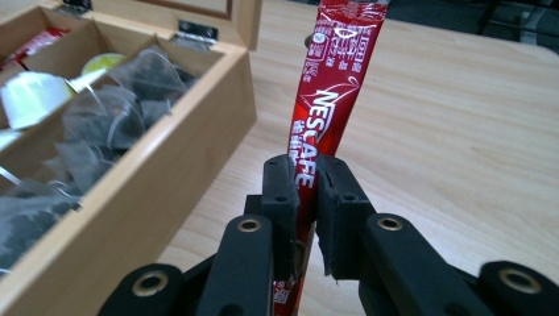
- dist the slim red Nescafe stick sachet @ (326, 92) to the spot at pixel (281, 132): 6.5 inches.
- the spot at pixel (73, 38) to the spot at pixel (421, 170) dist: 12.1 inches.
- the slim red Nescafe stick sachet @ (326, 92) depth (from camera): 3.8 inches.
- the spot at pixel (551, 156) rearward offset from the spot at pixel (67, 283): 4.0 inches.
